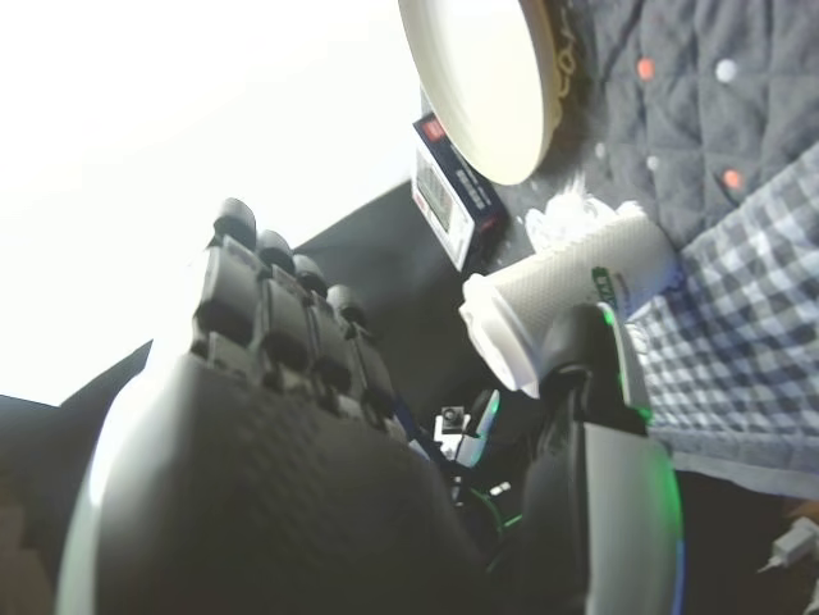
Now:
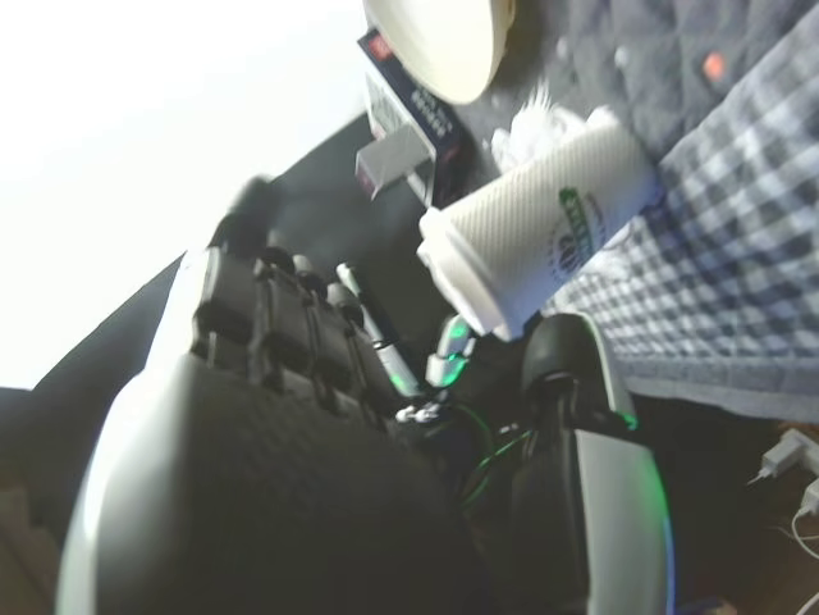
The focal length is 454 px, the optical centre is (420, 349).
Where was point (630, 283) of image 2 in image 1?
[648, 356]
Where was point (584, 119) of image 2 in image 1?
[614, 209]
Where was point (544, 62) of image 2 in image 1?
[582, 159]
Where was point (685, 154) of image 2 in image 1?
[704, 246]
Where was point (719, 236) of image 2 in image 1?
[734, 319]
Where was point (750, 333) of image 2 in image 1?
[761, 410]
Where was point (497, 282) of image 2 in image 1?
[532, 343]
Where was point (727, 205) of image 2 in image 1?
[741, 293]
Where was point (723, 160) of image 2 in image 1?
[738, 255]
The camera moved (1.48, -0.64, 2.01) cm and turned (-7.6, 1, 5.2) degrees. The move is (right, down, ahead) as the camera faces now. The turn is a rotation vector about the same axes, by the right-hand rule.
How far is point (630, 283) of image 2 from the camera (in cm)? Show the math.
In image 1: (648, 356)
Lens distortion: small
Corrected for the turn = (648, 356) rotated by (7.6, -1, -5.2) degrees = (637, 275)
Shift in y = 275 - 283 = -8 px, too small to triangulate
Estimated depth ~ 26.8 cm
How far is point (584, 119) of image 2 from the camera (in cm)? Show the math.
In image 1: (614, 209)
Lens distortion: too large to triangulate
Estimated depth ~ 21.0 cm
